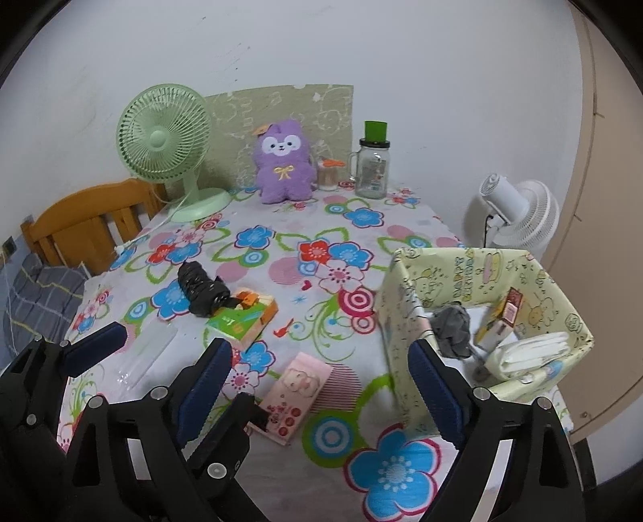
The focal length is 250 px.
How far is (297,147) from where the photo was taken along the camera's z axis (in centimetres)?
52.0

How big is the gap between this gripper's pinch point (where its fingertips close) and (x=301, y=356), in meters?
0.124

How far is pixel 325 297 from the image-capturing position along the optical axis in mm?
317

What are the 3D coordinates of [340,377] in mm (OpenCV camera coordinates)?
(21, 101, 229)

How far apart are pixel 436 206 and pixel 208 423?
82.9cm

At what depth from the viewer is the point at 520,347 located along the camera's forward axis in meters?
0.145

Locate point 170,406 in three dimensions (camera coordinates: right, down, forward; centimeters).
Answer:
(-5.0, 4.4, 6.3)

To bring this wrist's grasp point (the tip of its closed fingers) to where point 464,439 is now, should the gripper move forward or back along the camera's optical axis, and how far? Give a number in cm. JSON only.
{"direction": "back", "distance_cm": 7.6}

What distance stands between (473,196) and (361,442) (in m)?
0.848

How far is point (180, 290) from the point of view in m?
0.324

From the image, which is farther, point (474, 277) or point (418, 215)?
point (418, 215)

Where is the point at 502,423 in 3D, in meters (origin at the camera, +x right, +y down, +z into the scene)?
(0.057, 0.046, 0.051)

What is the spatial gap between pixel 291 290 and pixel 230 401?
16.6 centimetres

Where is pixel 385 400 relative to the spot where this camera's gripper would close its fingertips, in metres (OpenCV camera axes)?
(0.061, 0.082, 0.078)

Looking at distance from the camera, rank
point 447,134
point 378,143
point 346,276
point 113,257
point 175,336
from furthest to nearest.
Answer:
point 113,257 > point 447,134 > point 378,143 > point 346,276 > point 175,336

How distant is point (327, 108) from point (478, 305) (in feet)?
1.883

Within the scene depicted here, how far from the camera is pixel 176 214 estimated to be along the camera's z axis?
0.507 meters

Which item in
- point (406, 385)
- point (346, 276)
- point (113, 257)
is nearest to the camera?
point (406, 385)

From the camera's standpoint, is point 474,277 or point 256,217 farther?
point 256,217

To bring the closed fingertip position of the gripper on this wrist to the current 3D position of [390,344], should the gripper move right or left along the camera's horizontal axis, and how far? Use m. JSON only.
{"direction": "right", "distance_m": 0.066}

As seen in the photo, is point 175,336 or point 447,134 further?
point 447,134

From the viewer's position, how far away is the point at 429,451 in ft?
0.529

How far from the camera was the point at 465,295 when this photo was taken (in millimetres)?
254

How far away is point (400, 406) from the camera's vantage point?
0.619 feet

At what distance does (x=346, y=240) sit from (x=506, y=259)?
0.260m

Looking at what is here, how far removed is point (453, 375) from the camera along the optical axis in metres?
0.079

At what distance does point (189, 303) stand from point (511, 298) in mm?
409
